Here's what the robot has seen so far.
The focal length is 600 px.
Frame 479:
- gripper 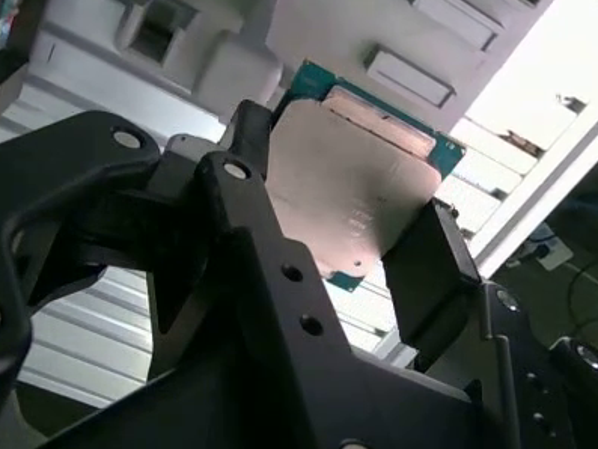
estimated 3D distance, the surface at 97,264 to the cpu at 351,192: 66 millimeters
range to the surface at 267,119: 142 millimeters
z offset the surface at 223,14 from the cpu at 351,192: 206 millimeters
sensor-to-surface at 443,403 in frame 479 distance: 93 millimeters
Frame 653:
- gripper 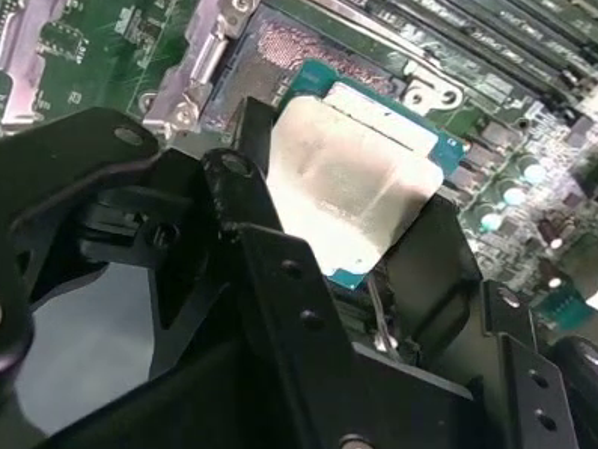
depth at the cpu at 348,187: 147 millimeters
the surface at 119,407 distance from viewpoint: 68 millimeters
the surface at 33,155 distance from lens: 90 millimeters
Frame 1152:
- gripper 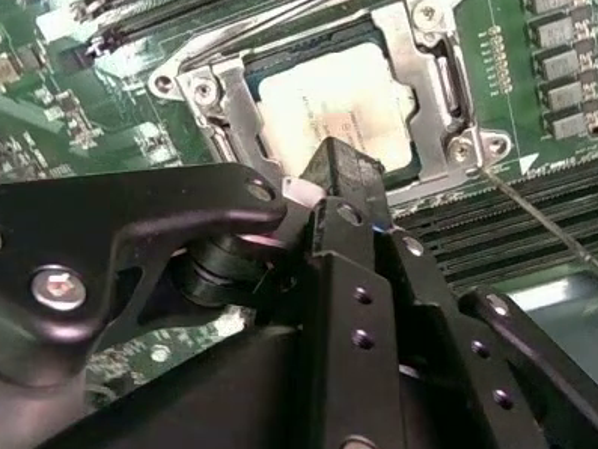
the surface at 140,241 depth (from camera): 92 millimeters
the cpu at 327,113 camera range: 182 millimeters
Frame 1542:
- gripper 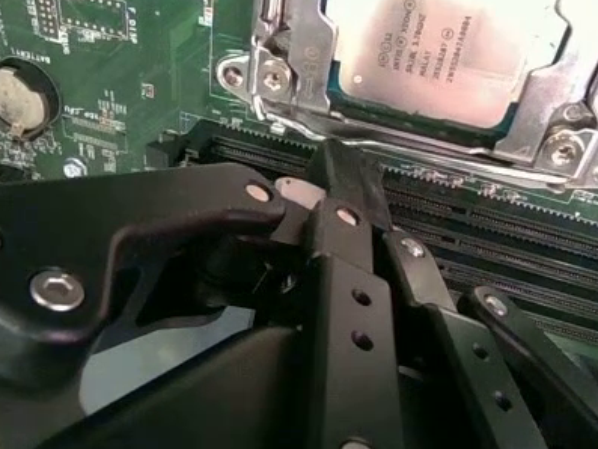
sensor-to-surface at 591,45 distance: 119 millimeters
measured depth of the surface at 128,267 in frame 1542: 92 millimeters
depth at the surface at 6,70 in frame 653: 155 millimeters
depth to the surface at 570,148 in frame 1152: 198 millimeters
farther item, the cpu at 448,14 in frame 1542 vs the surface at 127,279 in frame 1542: The cpu at 448,14 in frame 1542
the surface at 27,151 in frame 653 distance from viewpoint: 90 millimeters
